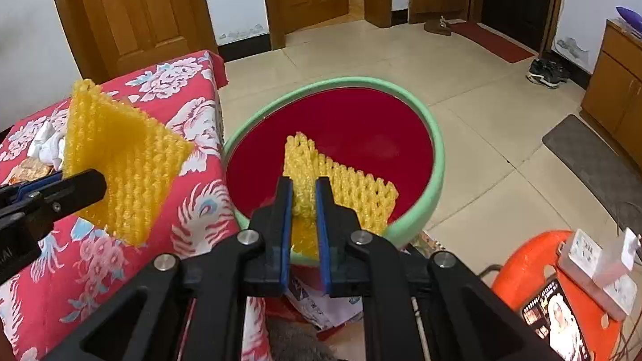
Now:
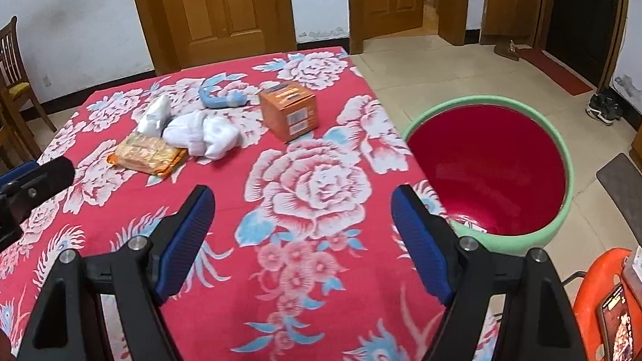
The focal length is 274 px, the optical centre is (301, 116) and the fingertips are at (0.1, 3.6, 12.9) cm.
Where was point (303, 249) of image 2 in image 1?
[106, 244]
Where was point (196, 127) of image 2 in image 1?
[54, 146]
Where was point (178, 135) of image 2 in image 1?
[46, 155]
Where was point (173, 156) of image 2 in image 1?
[46, 173]
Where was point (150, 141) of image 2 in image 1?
[34, 163]
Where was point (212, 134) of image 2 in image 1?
[63, 152]
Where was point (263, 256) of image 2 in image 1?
[82, 248]
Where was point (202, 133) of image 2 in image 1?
[58, 152]
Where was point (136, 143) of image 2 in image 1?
[26, 165]
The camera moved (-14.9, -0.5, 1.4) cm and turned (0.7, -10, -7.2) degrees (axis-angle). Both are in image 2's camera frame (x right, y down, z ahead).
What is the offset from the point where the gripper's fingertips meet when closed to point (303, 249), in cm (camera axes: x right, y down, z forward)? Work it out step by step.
In image 1: (106, 244)
Lens distortion: too large to triangulate
Depth: about 18.3 cm
Right of the camera: about 0.2 cm
Down from the camera: about 9.7 cm
Offset = (right, down, depth) - fingertips = (0.2, 9.7, 18.3) - (0.1, 3.6, 12.9) = (0.1, 6.1, 5.4) cm
Would closing now pinch that exact spot? no
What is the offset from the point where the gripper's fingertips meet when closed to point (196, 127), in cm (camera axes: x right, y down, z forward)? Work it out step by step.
In image 1: (54, 146)
Lens distortion: too large to triangulate
Depth: about 25.8 cm
Right of the camera: about -10.4 cm
Down from the camera: about 1.1 cm
Offset = (right, down, depth) - fingertips = (-10.4, 1.1, 25.8) - (0.1, 3.6, 12.9) = (-10.5, -2.5, 12.9) cm
Would closing now pinch that exact spot? no
